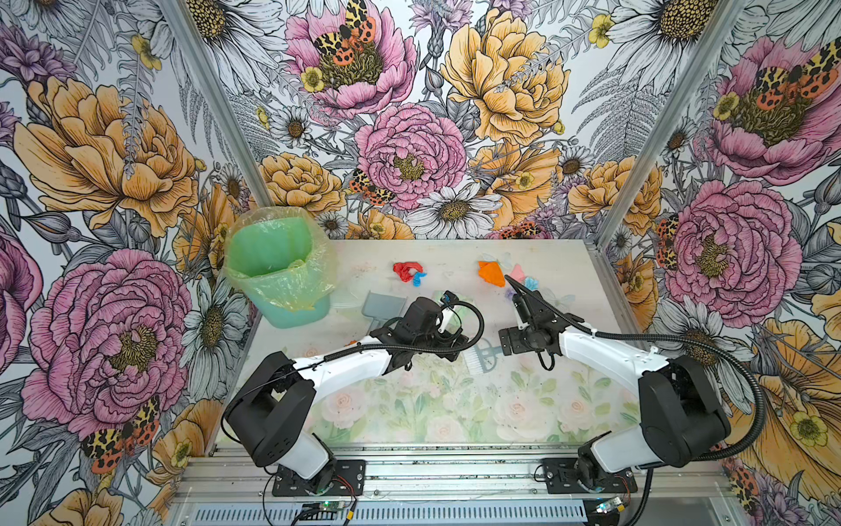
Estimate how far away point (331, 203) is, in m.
1.141
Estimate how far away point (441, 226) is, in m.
1.218
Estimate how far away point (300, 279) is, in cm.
81.5
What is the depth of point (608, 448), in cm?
61.9
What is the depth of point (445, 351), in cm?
76.8
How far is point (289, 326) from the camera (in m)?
1.001
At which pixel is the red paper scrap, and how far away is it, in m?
(402, 268), 1.096 m
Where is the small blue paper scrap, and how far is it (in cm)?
(416, 280), 110.9 cm
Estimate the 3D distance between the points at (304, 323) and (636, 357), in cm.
85.0
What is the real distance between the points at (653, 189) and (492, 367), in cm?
72.2
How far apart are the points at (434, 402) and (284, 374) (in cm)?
47.4
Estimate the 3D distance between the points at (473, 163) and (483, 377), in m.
0.632
